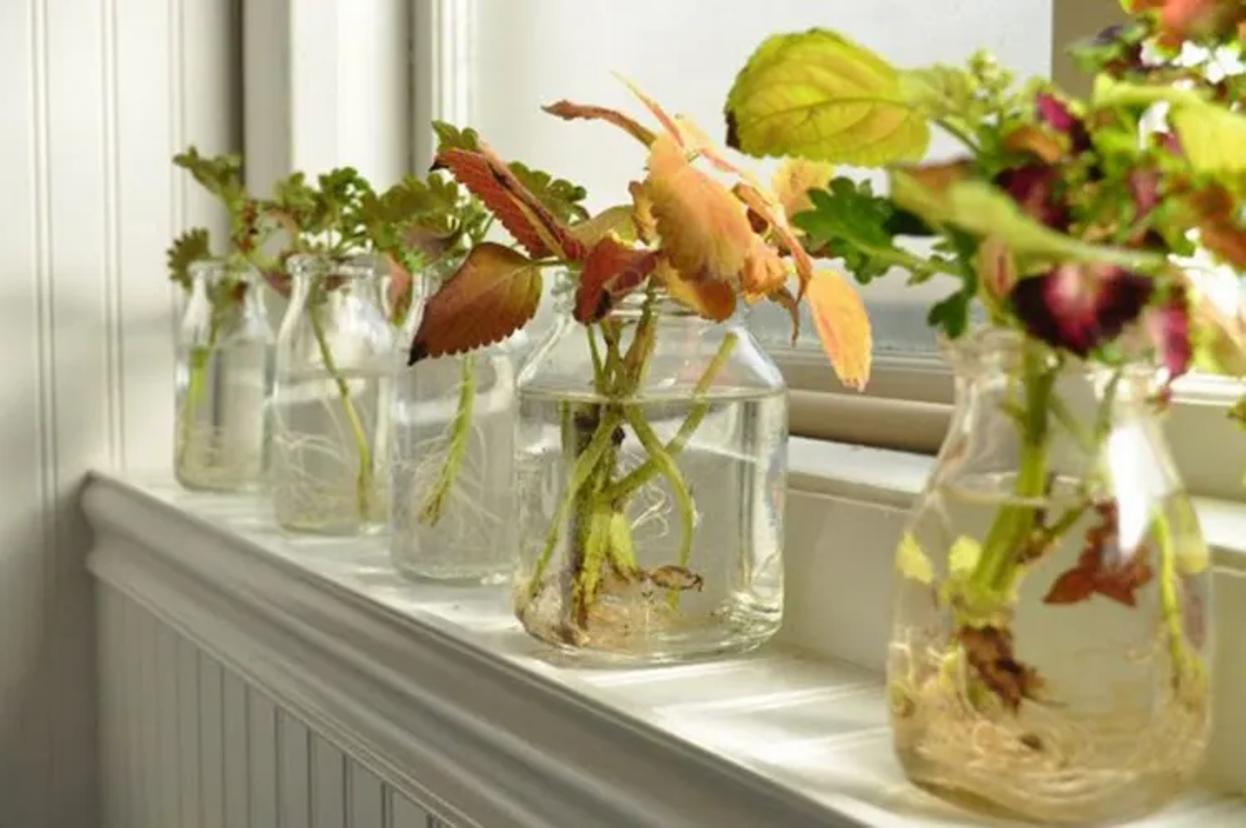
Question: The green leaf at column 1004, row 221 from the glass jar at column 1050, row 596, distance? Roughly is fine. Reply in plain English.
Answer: Straight-line distance, the green leaf at column 1004, row 221 to the glass jar at column 1050, row 596: 4 inches.

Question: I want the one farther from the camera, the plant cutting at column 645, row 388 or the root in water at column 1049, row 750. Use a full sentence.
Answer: For the plant cutting at column 645, row 388 versus the root in water at column 1049, row 750, the deeper object is the plant cutting.

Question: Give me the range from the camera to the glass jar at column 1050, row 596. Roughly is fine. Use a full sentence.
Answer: Judging by eye, the glass jar at column 1050, row 596 is 25 inches from the camera.

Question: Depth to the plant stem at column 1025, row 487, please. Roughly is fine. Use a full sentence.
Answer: The camera is separated from the plant stem at column 1025, row 487 by 26 inches.

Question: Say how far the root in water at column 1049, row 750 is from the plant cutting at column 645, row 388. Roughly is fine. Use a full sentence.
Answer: The actual distance between the root in water at column 1049, row 750 and the plant cutting at column 645, row 388 is close to 10 inches.

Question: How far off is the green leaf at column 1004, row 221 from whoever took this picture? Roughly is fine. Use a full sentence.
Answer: The depth of the green leaf at column 1004, row 221 is 23 inches.

